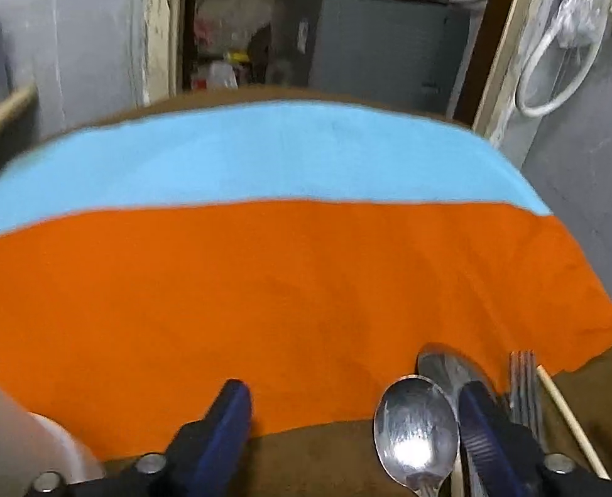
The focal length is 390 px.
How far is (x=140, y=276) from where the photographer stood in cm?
19.0

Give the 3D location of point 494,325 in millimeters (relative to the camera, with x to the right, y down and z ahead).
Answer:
(104, 41, 193)

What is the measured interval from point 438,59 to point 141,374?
3.940 feet

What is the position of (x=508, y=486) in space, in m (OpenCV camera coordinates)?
(0.044, 0.053, 0.065)

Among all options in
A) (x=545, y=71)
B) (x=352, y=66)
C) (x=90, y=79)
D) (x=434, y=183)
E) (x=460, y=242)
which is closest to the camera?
(x=460, y=242)

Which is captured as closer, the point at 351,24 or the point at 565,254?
the point at 565,254

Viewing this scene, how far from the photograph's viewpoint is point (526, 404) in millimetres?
146

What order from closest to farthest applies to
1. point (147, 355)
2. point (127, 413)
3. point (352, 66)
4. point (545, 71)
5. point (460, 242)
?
point (127, 413)
point (147, 355)
point (460, 242)
point (545, 71)
point (352, 66)

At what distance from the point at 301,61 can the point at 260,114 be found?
2.692ft

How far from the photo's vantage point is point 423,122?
0.39m

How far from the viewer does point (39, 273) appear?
0.596 ft

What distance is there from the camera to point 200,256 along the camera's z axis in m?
0.21

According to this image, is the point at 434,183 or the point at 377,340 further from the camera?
the point at 434,183

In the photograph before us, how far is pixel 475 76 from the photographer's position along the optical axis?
0.81 meters

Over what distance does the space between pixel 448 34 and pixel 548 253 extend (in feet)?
3.36

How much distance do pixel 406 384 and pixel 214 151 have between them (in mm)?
223

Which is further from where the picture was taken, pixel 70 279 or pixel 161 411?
pixel 70 279

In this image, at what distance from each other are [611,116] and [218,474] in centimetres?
86.3

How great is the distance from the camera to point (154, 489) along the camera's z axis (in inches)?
2.70

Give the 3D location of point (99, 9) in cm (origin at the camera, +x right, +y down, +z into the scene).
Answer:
(-34.6, -39.2, 47.2)

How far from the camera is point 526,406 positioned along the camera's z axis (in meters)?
0.14

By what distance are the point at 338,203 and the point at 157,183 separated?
12.6 cm

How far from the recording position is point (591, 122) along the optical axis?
624mm
